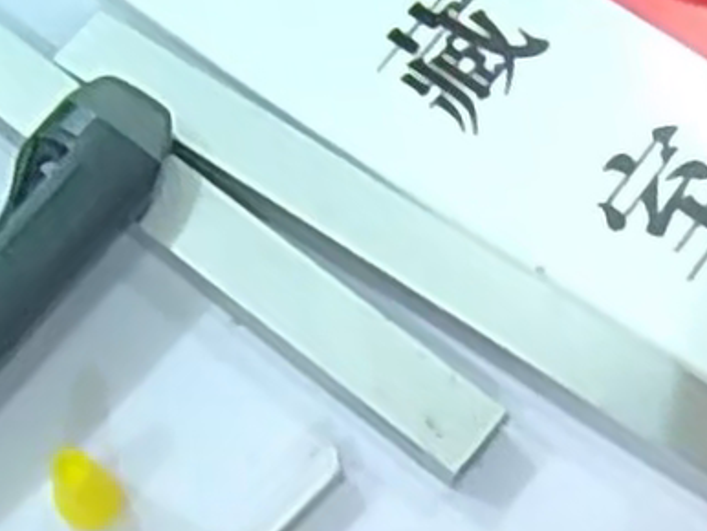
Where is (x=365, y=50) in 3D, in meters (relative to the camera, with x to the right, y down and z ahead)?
(0.004, -0.070, 0.425)

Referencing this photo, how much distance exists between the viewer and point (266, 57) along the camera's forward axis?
42.0cm

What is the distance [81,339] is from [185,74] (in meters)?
0.09

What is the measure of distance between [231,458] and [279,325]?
0.136 feet

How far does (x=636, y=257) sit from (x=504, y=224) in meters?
0.04

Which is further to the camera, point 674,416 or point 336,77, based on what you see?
point 336,77

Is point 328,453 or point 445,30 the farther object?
point 445,30

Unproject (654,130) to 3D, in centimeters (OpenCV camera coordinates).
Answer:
(9.6, -4.3, 41.8)

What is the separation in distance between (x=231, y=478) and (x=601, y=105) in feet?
0.56

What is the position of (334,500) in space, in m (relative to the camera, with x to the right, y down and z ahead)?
(-0.005, 0.068, 0.366)

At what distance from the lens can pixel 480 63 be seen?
0.42 m

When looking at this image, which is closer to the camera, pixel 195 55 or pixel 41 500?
pixel 41 500

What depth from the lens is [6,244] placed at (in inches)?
14.40

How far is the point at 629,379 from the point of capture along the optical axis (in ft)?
1.22

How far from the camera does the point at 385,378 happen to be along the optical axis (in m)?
0.37

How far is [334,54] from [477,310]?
0.10 meters

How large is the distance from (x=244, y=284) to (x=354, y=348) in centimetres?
3.8

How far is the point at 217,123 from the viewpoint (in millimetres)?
400

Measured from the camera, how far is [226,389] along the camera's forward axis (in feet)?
1.25

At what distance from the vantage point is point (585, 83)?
426 mm

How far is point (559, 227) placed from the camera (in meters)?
0.40
